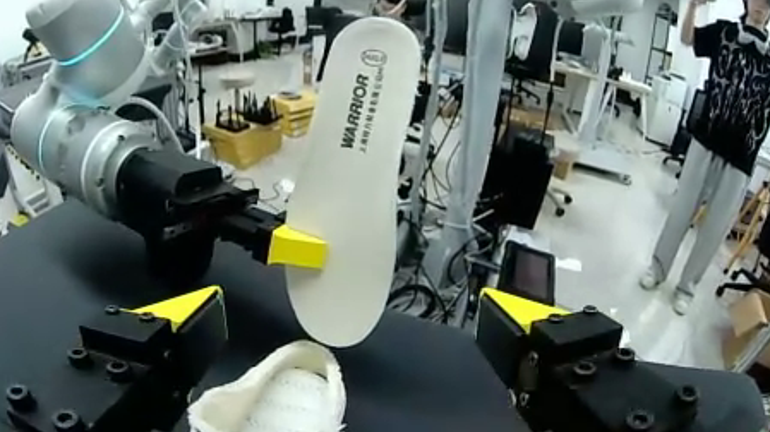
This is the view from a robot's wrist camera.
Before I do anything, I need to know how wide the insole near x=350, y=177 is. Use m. The width of the insole near x=350, y=177 is 0.072 m.
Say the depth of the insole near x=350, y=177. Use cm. From where the picture was taken, the insole near x=350, y=177 is about 24.8 cm away.
